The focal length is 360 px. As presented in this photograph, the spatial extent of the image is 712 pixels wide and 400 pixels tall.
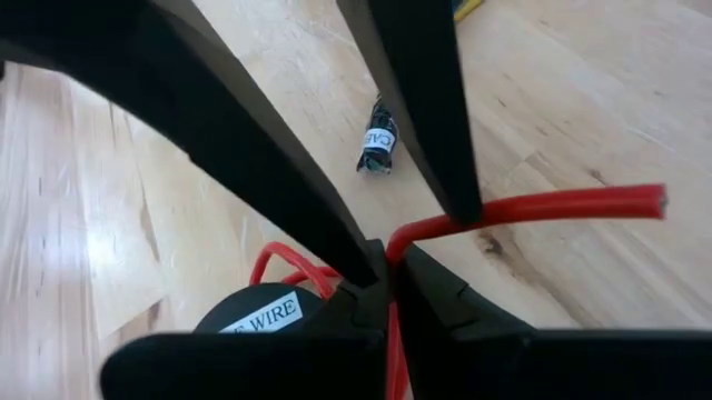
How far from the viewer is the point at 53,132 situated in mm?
273

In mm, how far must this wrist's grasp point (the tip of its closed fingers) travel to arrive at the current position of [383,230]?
45

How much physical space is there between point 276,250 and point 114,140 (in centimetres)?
17.1

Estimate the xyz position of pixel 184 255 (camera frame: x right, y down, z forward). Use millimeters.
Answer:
(-87, 29, 183)

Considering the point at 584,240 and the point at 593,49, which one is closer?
the point at 584,240

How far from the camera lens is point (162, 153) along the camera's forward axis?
0.221 m

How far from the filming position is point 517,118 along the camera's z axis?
15.5 centimetres

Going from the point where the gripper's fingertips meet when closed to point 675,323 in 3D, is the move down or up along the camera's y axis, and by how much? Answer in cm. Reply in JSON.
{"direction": "down", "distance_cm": 2.0}

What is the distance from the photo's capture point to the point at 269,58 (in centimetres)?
22.7

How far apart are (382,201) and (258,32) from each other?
0.159 metres

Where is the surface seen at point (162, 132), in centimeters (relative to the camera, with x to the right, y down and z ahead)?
(-2.7, -0.9, 5.0)

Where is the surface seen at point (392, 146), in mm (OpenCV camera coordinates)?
(16, -22, 158)

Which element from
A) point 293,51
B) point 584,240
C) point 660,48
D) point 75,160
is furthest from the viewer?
point 75,160

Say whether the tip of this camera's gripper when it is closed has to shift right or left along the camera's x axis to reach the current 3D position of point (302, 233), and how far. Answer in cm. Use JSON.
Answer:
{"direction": "left", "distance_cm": 1.9}

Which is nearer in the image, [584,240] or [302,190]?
[302,190]

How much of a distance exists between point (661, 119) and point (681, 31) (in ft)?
0.145

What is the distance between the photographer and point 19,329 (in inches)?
7.80

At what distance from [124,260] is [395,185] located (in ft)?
0.500

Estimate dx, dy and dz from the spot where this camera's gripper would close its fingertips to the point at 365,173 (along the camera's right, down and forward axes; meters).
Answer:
(-0.006, -0.030, 0.059)

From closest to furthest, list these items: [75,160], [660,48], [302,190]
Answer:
[302,190], [660,48], [75,160]

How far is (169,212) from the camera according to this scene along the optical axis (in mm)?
199

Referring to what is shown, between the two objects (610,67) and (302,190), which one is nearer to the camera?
(302,190)

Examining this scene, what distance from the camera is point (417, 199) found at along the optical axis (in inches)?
6.09

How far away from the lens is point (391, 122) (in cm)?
16.2

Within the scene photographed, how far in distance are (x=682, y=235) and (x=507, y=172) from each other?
0.193 feet

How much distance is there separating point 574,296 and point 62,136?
0.336m

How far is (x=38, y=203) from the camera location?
0.792ft
